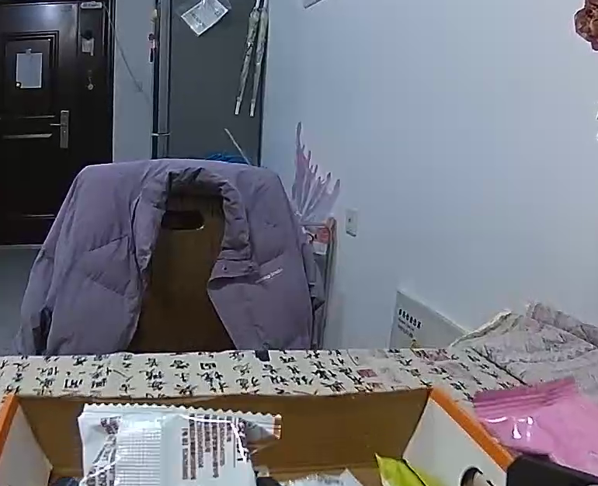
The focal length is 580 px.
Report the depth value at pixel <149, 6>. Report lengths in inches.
The depth is 170.2 inches.
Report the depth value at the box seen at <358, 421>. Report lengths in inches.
The depth is 17.1 inches.
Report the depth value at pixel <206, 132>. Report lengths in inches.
The depth is 119.3 inches.
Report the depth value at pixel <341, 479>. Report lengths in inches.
The depth is 15.5 inches.
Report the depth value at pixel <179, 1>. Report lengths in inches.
The depth is 111.6 inches.
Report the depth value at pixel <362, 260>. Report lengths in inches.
The depth is 75.8 inches.
